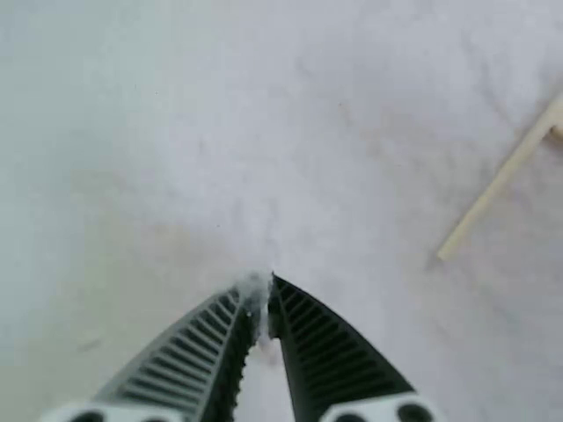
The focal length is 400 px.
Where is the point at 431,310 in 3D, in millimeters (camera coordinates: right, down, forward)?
(60, 40, 160)

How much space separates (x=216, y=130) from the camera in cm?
19.6

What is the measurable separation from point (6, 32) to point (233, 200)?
0.185 m

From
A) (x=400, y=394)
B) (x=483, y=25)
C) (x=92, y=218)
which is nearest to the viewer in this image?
(x=400, y=394)

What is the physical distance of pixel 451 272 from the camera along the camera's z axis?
0.161 metres

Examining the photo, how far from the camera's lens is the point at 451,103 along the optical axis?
17.3 cm

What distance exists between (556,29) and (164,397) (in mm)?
203

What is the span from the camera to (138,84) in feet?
0.692

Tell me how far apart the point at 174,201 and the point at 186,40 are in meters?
0.087

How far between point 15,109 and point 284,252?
0.584 feet

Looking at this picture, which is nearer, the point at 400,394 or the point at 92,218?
the point at 400,394

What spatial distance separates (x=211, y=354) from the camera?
0.313 ft

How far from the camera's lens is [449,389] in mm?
153

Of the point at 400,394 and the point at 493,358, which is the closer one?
the point at 400,394

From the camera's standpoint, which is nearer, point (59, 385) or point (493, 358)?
point (493, 358)

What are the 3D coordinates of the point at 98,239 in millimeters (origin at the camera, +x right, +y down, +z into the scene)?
(-92, 14, 199)

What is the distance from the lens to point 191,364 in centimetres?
9.1

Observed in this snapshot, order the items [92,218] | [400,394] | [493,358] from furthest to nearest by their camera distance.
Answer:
[92,218] → [493,358] → [400,394]

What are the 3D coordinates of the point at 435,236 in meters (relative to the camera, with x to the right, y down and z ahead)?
(0.063, 0.011, 0.164)

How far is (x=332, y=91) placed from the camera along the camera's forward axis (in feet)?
0.611

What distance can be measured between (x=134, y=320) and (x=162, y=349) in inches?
3.99

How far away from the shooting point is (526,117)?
0.542ft

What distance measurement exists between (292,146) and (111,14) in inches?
5.30
